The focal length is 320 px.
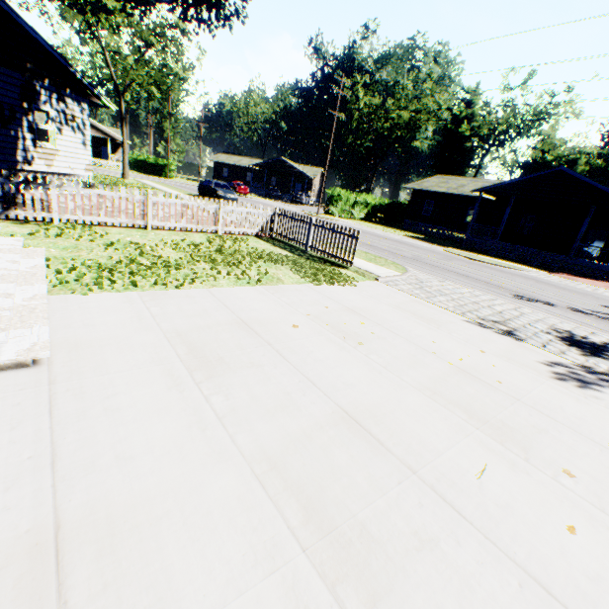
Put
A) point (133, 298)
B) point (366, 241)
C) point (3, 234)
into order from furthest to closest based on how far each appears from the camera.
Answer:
point (366, 241) → point (3, 234) → point (133, 298)

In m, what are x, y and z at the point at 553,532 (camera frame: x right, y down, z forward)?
(1.97, 1.81, 2.49)

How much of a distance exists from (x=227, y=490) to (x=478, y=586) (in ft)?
5.83

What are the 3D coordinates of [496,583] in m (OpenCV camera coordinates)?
(1.26, 1.84, 2.05)

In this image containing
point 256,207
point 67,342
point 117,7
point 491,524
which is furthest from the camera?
point 117,7

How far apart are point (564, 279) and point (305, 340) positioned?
1942cm

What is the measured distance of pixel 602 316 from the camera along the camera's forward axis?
34.1 ft

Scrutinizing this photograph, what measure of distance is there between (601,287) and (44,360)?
2441 cm

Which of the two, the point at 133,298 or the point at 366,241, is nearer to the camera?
the point at 133,298

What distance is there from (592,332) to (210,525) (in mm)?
10150

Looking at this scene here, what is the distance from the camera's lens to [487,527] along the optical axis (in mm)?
2433

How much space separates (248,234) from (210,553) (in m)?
12.6

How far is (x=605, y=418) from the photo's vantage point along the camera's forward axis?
4.30 metres

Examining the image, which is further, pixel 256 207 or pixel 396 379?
pixel 256 207

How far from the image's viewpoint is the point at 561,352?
6.45 metres

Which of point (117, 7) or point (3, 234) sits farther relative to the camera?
point (117, 7)

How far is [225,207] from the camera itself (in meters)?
12.2

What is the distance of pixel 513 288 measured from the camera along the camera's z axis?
41.1ft

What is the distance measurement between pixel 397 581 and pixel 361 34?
254 feet

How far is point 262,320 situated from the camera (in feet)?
17.6

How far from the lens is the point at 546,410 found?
4222 mm

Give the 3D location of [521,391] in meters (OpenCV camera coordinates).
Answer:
(3.18, 1.27, 4.63)

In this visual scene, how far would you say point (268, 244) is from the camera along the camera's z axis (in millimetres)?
12226
